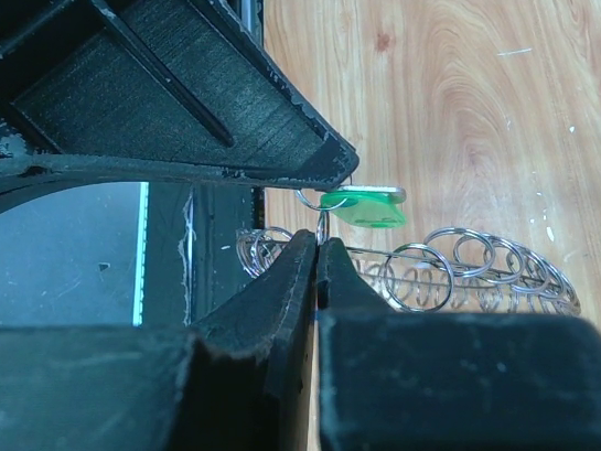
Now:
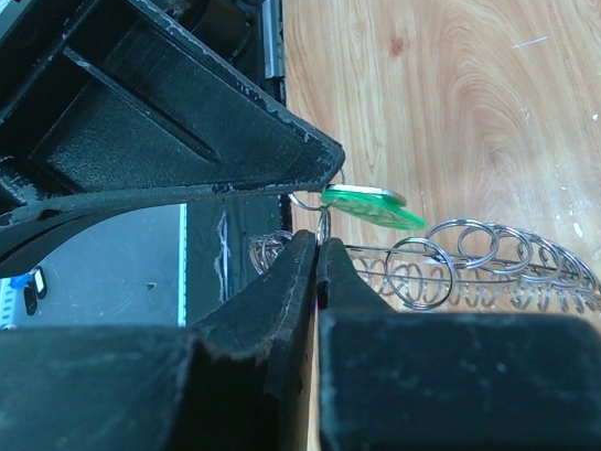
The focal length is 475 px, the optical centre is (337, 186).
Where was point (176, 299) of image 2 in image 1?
[133, 281]
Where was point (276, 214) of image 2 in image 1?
[247, 200]
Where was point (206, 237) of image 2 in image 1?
[170, 218]
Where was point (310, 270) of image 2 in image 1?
on the gripper
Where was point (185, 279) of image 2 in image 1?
[144, 261]
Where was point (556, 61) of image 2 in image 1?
[538, 72]
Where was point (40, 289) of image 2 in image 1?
out of view
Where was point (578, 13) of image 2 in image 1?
[561, 30]
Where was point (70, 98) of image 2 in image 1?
moved
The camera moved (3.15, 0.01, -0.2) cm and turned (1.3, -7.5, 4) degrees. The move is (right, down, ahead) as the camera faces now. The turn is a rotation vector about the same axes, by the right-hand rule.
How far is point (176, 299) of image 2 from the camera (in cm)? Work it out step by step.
Same point in image 1: (133, 281)
Lens distortion: small
Without the rotation = (133, 281) rotated by (-1.3, 7.5, -4) degrees = (209, 299)
Parallax in x = 209 - 176 = 33 px
Pixels from centre = 209 - 337 = -128 px
Depth = (focal length × move right - pixels from centre × move ahead) / parallax = (475 × 3.15 - (-128) × (-0.2)) / 33 = (1496.25 - 25.6) / 33 = 1470.65 / 33 = 44.6 cm
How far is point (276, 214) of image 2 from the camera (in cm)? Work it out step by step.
Same point in image 1: (247, 200)
Lens distortion: small
Without the rotation = (247, 200) rotated by (-1.3, 7.5, -4) degrees = (312, 214)
Parallax in x = 312 - 276 = 36 px
Pixels from centre = 312 - 337 = -25 px
Depth = (focal length × move right - pixels from centre × move ahead) / parallax = (475 × 3.15 - (-25) × (-0.2)) / 36 = (1496.25 - 5) / 36 = 1491.25 / 36 = 41.4 cm
